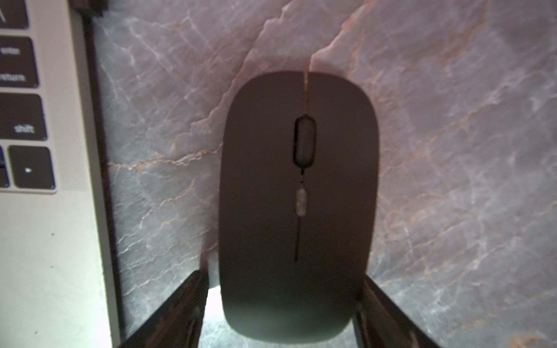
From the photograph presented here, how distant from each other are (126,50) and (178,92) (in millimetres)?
25

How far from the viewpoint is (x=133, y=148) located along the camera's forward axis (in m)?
0.09

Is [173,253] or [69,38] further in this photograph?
[173,253]

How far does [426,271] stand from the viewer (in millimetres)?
97

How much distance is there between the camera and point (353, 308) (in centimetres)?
7.6

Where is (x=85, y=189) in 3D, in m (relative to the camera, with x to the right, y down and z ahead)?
(-0.079, 0.008, 0.081)

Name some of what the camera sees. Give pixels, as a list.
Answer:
- black mouse [298,181]
- wireless mouse receiver [89,6]

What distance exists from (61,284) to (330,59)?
0.497 ft

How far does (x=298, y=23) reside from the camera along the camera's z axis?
0.256 feet

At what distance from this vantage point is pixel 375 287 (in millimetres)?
78

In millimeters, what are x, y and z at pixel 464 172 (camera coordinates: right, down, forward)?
(86, 1, 88)

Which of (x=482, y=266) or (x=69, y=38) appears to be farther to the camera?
(x=482, y=266)

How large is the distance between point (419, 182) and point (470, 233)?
36 millimetres

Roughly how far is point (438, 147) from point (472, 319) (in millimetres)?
89

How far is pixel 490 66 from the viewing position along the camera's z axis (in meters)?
0.08

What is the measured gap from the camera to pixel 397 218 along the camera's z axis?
92 millimetres

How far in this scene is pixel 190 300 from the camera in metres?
0.08
